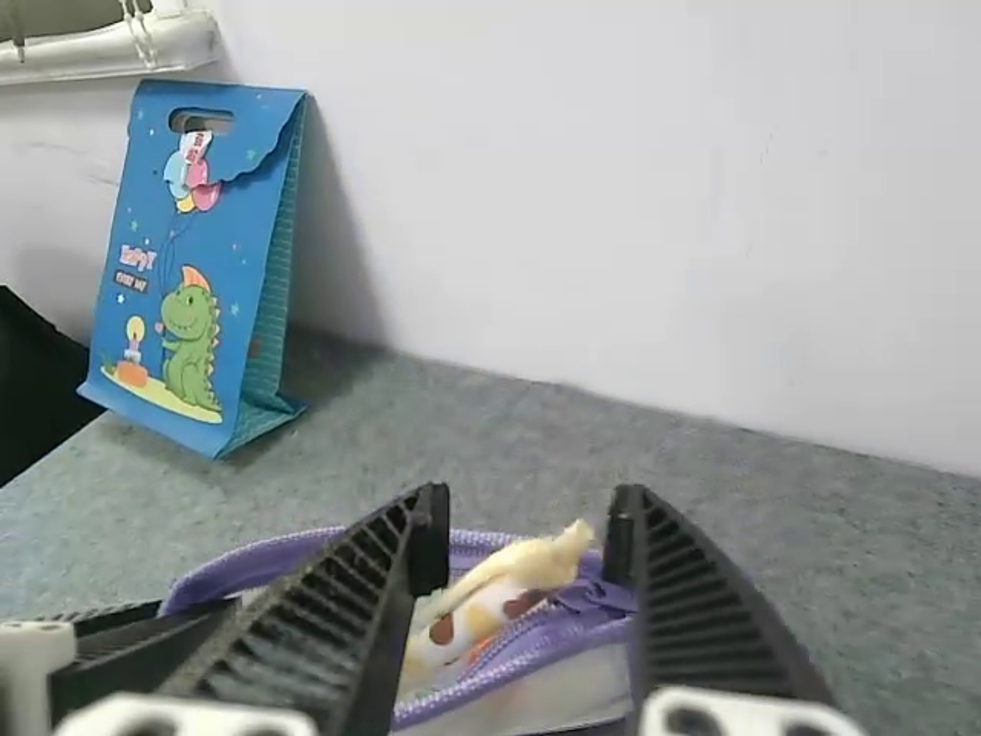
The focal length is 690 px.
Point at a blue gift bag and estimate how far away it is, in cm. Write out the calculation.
Position in the image: (201, 261)
Opposite edges: (186, 446), (211, 84)
Span in the image = √((211 - 186)² + (446 - 84)²) = 363 px
True span ≈ 27.0 cm
Distance = focal length × true span / span in the image = 690 × 27.0 / 363 = 51.3 cm
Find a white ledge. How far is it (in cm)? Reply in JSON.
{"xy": [94, 39], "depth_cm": 52.1}
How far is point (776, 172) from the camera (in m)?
0.353
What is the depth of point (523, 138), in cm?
41.8
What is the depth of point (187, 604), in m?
0.165
